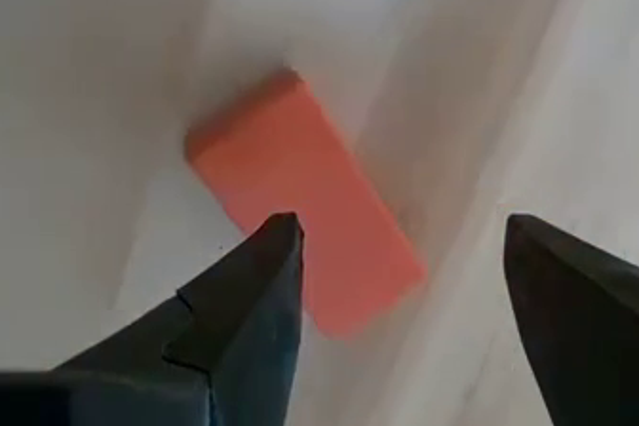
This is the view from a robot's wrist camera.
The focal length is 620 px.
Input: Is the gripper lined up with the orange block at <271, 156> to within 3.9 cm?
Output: Yep
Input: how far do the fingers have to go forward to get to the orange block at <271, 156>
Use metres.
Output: 0.031
